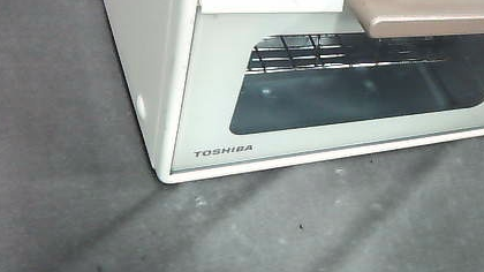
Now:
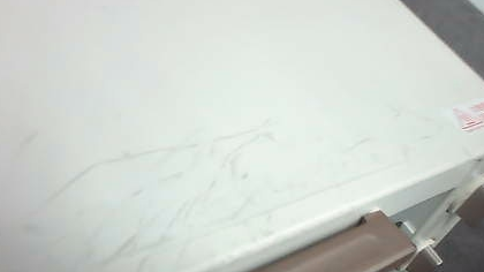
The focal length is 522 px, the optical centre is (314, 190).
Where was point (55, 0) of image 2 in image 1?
out of view
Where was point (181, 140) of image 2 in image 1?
out of view
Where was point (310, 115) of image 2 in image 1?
out of view
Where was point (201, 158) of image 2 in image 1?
out of view
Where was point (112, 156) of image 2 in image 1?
out of view
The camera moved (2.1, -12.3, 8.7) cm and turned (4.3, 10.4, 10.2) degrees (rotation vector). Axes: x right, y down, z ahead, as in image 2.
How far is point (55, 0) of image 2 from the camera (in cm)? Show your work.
Same point in image 1: out of view, so can't triangulate
Estimated depth ≈ 25.3 cm
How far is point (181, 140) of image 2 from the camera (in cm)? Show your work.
Same point in image 1: out of view, so can't triangulate
Estimated depth ≈ 22.1 cm
